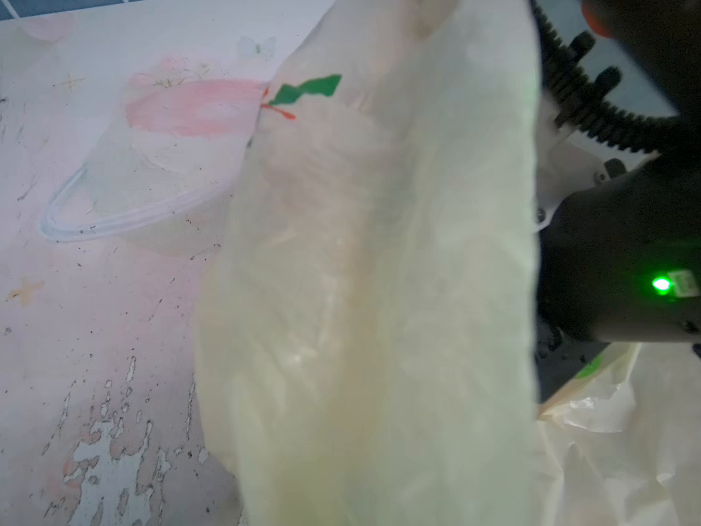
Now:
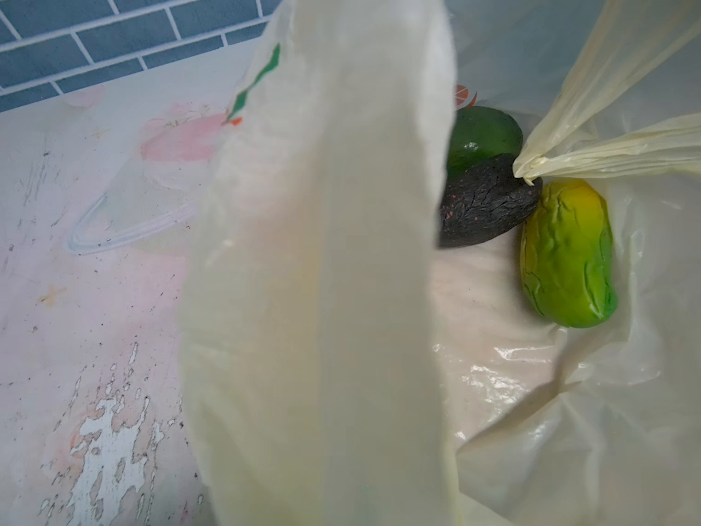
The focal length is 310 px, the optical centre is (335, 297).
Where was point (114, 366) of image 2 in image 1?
[108, 382]
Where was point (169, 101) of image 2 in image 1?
[159, 52]
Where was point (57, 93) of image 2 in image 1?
[10, 16]
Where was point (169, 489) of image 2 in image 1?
[179, 525]
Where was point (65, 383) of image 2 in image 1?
[51, 399]
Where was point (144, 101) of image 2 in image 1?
[127, 46]
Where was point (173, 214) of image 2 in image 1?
[170, 203]
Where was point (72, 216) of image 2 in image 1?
[44, 190]
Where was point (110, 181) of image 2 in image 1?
[90, 149]
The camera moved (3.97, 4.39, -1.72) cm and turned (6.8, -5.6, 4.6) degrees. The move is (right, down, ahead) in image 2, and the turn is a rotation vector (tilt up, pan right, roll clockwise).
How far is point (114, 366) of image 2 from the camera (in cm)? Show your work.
In image 1: (108, 382)
Lens distortion: small
Without the rotation = (108, 382) rotated by (-6.8, 5.6, -4.6) degrees = (152, 433)
Disparity in y = 433 - 366 = 67 px
Pixels from centre = 433 - 297 = 136 px
Depth = (focal length * move down - pixels from centre * move ahead) / disparity = (310 * 4.39 - 136 * (-1.72)) / 67 = (1360.9 - (-233.92)) / 67 = 1594.82 / 67 = 23.8 cm
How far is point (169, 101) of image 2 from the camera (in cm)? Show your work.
In image 1: (159, 52)
Lens distortion: small, but non-square pixels can throw off triangulation
Depth by eye: about 39.5 cm
